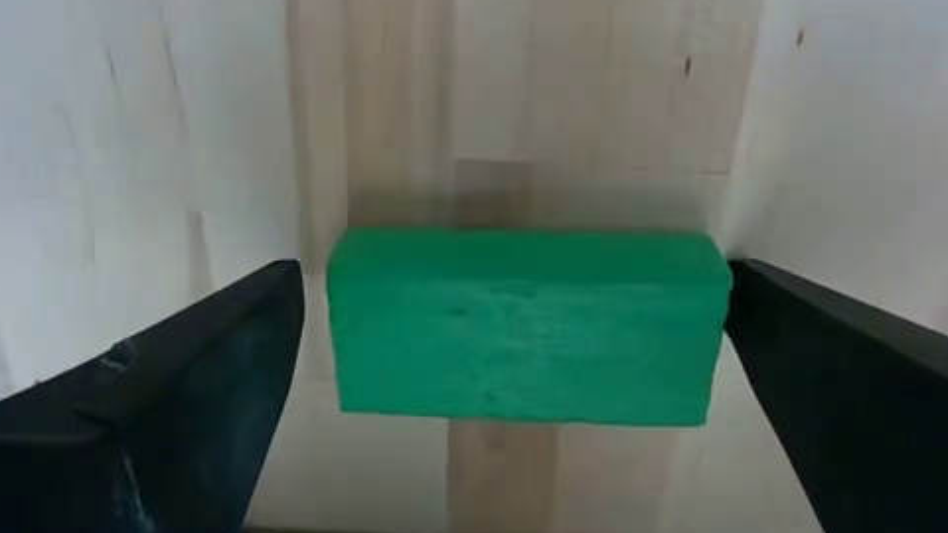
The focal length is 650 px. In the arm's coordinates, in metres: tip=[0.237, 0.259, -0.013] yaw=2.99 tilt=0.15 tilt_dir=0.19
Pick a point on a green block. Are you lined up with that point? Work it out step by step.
Green block: pixel (522, 324)
Where the gripper would land: (532, 292)
Error right in the image ≈ -0.001 m
Error up in the image ≈ 0.005 m, after correcting for the viewing angle (in raw pixels, the point is below the landing spot)
Image right, in the arm's axes = (cos(yaw), sin(yaw)) = (cos(2.99), sin(2.99)) = (-0.989, 0.151)
Image up, in the arm's axes = (-sin(yaw), cos(yaw)) = (-0.151, -0.989)
Move = error right · image right + error up · image up = -0.001 · (-0.989, 0.151) + 0.005 · (-0.151, -0.989) = (0.000, -0.005) m
Target = tip + move = (0.237, 0.259) + (0.000, -0.005) = (0.237, 0.254) m
Length of the move = √(0.000² + (-0.005)²) = 0.005 m
Lined up (within 0.02 m)? 0.005 < 0.02, so yes
